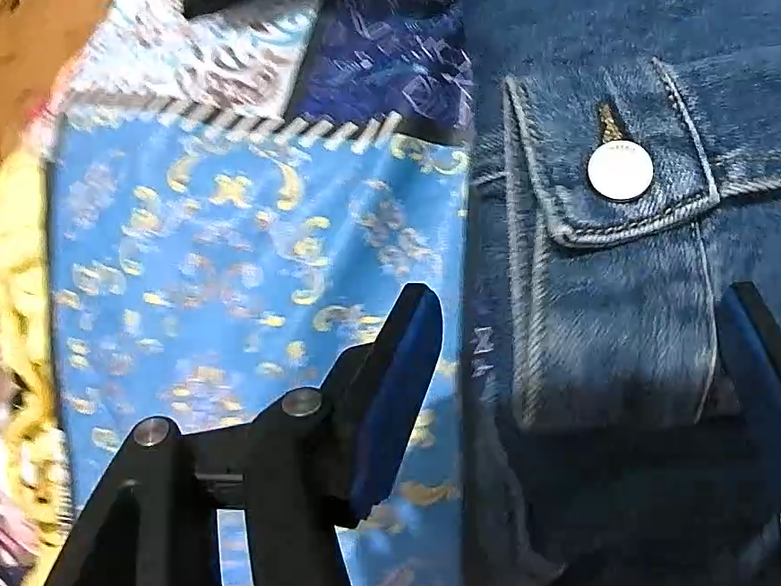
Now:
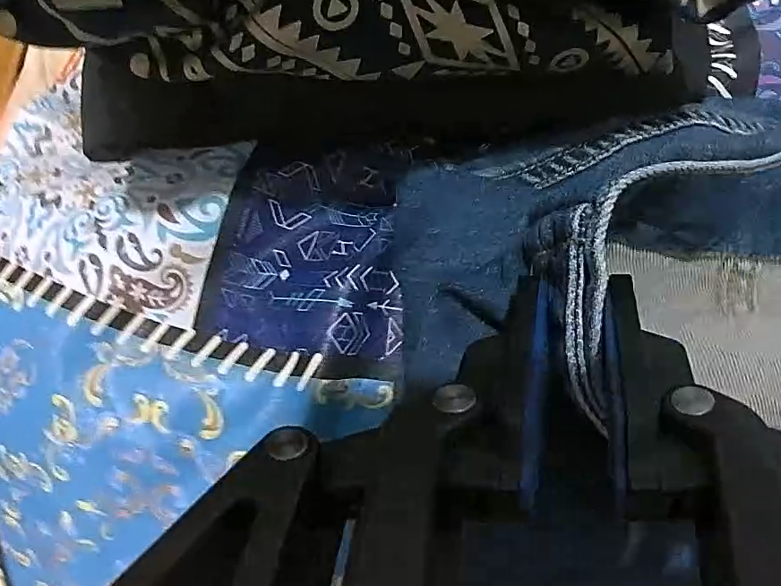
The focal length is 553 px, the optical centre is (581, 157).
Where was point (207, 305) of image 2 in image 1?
[293, 99]
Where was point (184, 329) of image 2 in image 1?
[270, 117]
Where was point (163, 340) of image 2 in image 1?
[251, 127]
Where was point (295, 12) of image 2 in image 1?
out of view
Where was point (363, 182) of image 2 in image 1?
out of view
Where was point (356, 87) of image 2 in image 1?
out of view
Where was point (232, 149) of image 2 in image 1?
out of view
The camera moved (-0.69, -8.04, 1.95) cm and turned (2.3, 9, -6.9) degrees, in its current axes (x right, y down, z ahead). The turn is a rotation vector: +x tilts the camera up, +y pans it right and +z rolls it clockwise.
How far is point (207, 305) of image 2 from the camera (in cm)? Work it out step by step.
In image 1: (293, 99)
Lens distortion: too large to triangulate
Depth by eye ≈ 15.0 cm
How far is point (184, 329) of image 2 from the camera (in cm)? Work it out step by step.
In image 1: (270, 117)
Lens distortion: too large to triangulate
Depth by eye ≈ 14.2 cm
